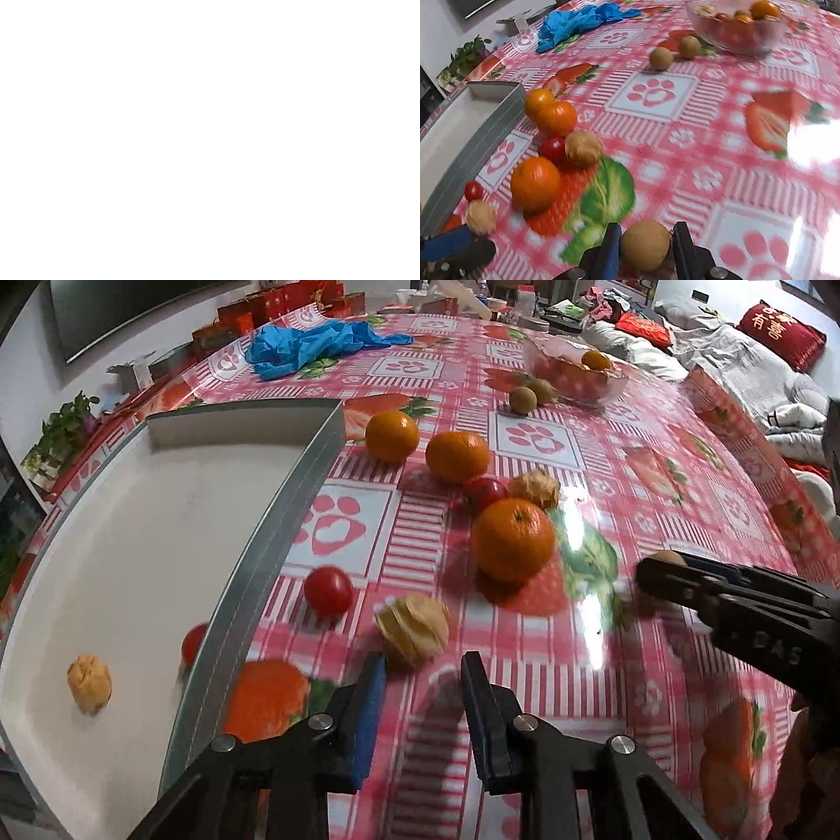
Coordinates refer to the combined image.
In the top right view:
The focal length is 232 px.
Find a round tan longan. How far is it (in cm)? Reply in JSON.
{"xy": [646, 246], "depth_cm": 10.5}
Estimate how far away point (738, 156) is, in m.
0.152
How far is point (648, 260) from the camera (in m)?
0.105
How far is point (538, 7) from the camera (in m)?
1.582
